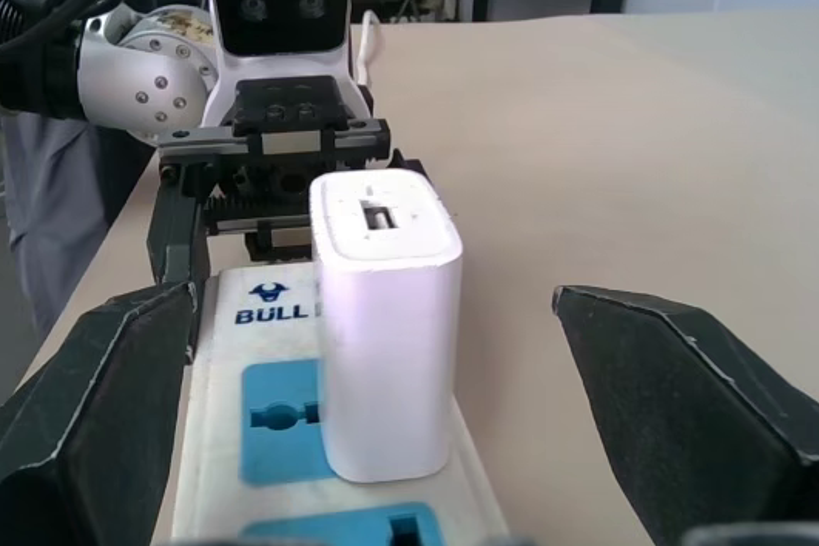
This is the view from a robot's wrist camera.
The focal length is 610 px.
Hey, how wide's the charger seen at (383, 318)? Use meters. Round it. 0.02 m
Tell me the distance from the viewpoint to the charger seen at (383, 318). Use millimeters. Looks like 96 mm.
